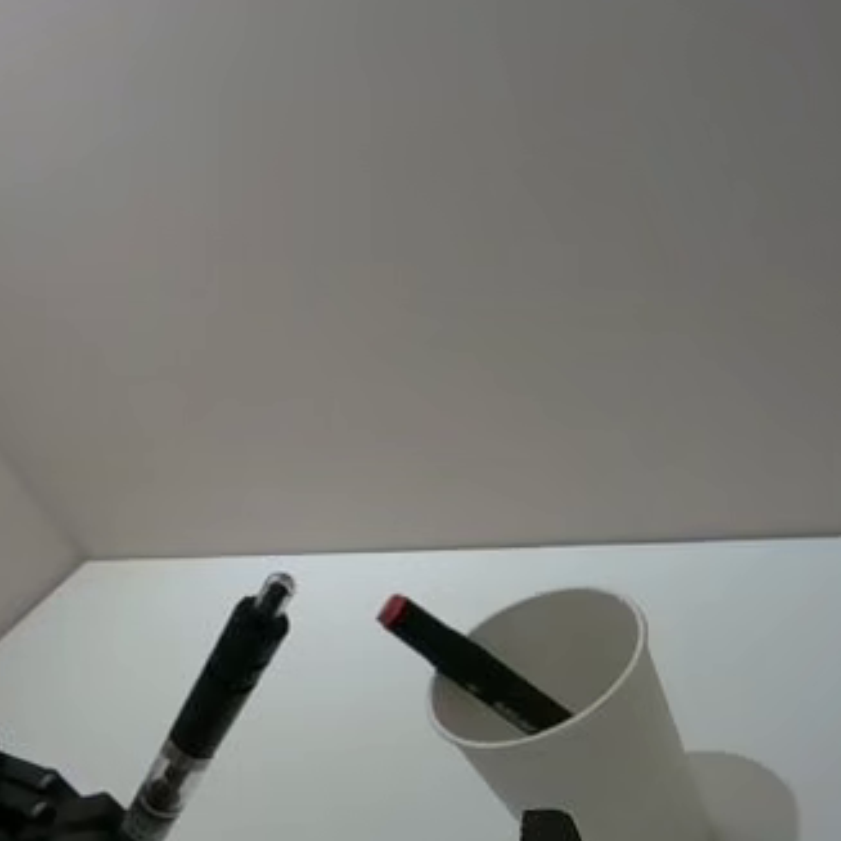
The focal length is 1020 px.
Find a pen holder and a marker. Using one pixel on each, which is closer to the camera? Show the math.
Pen holder: at (610, 765), depth ≈ 35.3 cm
Marker: at (456, 657), depth ≈ 40.0 cm
Comparison: 35.3 < 40.0
Closer: pen holder
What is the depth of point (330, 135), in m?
0.552
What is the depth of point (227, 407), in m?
0.774
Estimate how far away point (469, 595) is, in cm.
66.5
